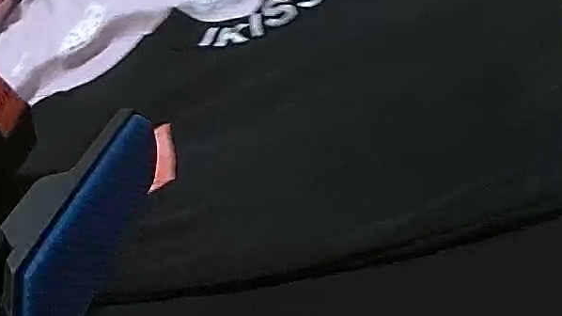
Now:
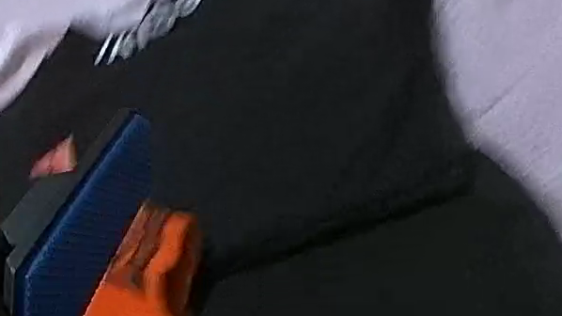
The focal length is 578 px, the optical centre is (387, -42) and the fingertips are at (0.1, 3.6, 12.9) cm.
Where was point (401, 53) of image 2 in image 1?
[530, 71]
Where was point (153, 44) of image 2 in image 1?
[270, 33]
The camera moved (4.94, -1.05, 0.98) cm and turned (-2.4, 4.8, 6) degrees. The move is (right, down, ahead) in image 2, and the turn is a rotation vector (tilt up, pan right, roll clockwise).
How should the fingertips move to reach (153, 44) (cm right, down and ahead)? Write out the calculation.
Match in image 1: (270, 33)
Lens distortion: too large to triangulate
Depth ≈ 35.0 cm
Right of the camera ≈ -15.2 cm
Down from the camera ≈ 5.6 cm
Offset = (right, down, depth) − fingertips = (-15.2, 5.6, 35.0) − (0.1, 3.6, 12.9) = (-15.3, 2.0, 22.1) cm
Between the fingers? no
